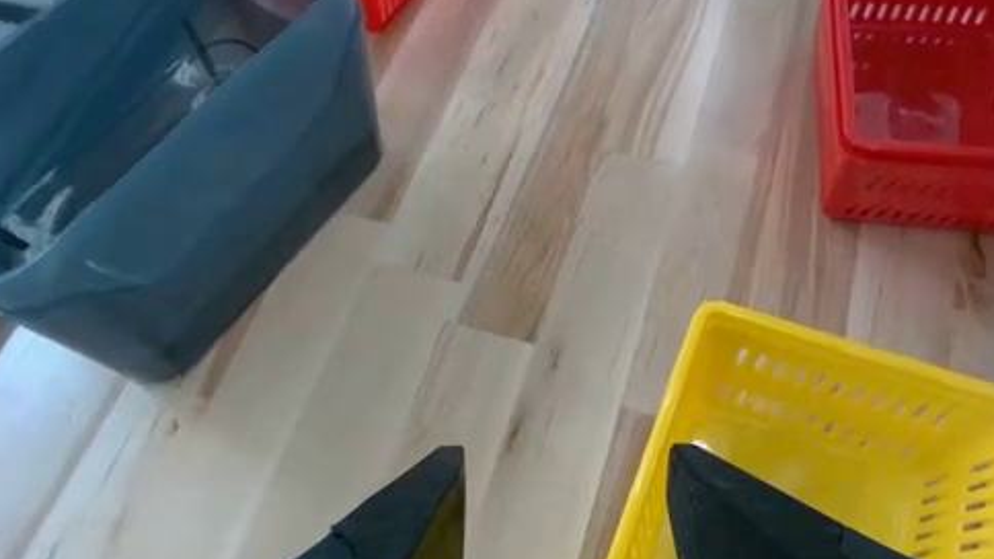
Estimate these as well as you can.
fingertip offset to the red basket at pixel (x=986, y=122) = Right 0.227 m, up 0.057 m, forward 0.257 m
forward distance from the gripper tips along the approach axis to the yellow basket at pixel (x=894, y=440) = 0.130 m
required lateral move for the yellow basket at pixel (x=894, y=440) = Right
